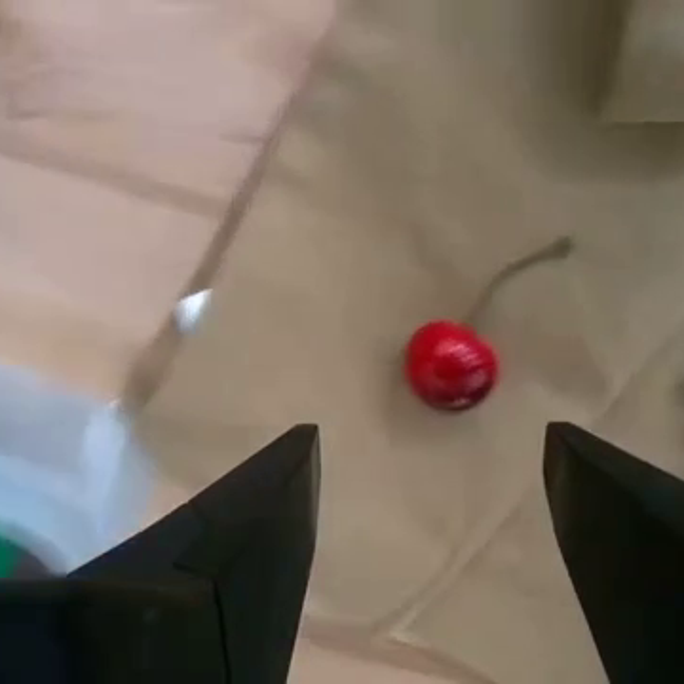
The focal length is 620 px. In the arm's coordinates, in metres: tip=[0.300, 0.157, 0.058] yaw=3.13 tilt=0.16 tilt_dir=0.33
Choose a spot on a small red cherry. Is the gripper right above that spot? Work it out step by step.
Small red cherry: pixel (449, 365)
Spot straight below the gripper: (454, 338)
Gap right in the picture: about -0.001 m
Gap up in the picture: about -0.006 m
Picture right, in the arm's axes = (cos(yaw), sin(yaw)) = (cos(3.13), sin(3.13)) = (-1.000, 0.012)
Picture up, in the arm's axes = (-sin(yaw), cos(yaw)) = (-0.012, -1.000)
Move = gap right * picture right + gap up * picture up = -0.001 * (-1.000, 0.012) + (-0.006) * (-0.012, -1.000) = (0.001, 0.006) m
Goal = tip + move = (0.300, 0.157) + (0.001, 0.006) = (0.301, 0.163) m
Distance to move = sqrt(0.001^2 + 0.006^2) = 0.006 m
Lined up (within 0.02 m)? 0.006 < 0.02, so yes
